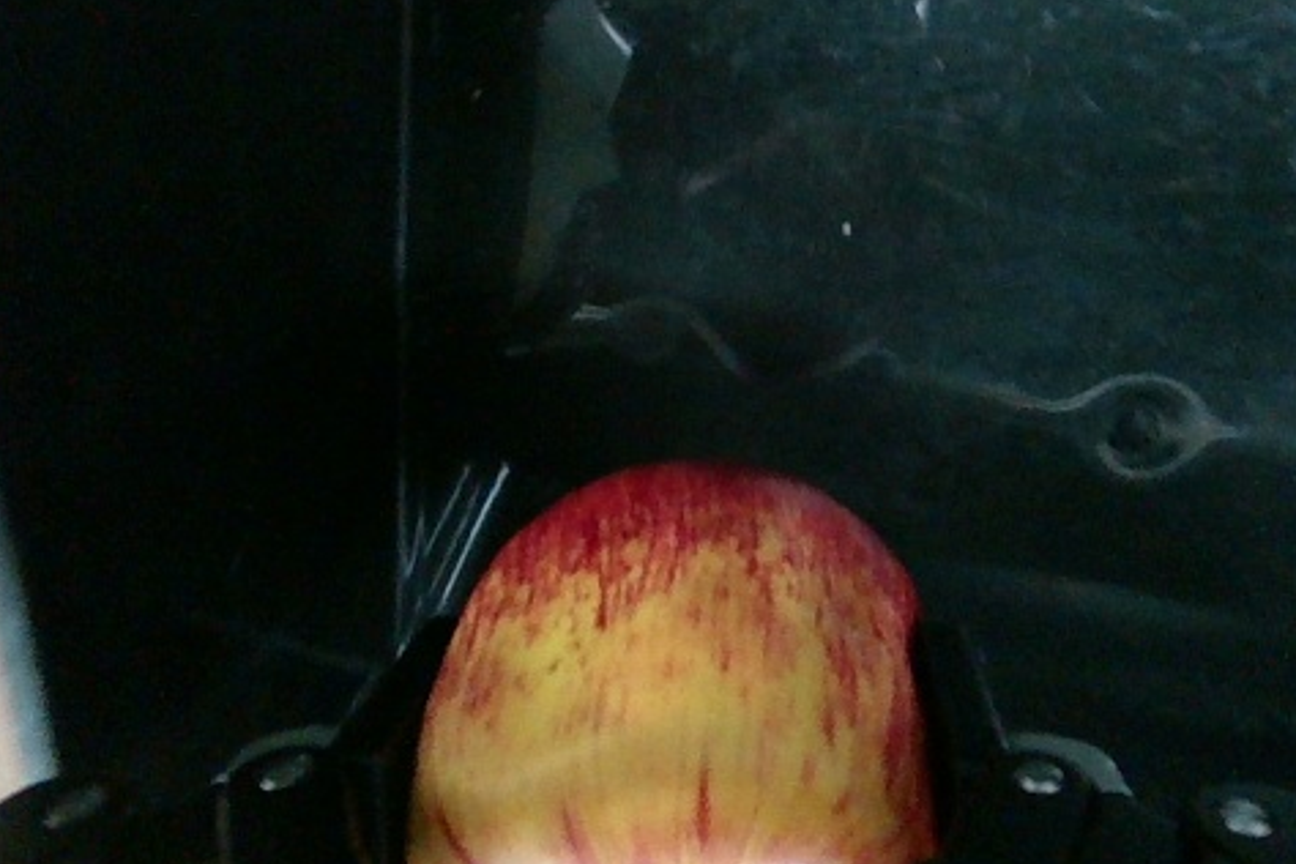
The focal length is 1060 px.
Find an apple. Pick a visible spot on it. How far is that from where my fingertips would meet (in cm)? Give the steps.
Where the fingertips would meet: pixel (694, 702), depth ≈ 16.4 cm
Apple: pixel (671, 747), depth ≈ 11.7 cm
Forward = object depth − fingertip depth = 11.7 − 16.4 = -4.7 cm
Right of the fingertips ≈ 0.0 cm
Down from the fingertips ≈ -1.3 cm
Straight-line distance = √(forward² + right² + down²) = √((-4.7)² + 0.0² + (-1.3)²) = 4.9 cm
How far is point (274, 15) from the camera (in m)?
0.148
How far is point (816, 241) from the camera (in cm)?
19.7
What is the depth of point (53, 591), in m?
0.127
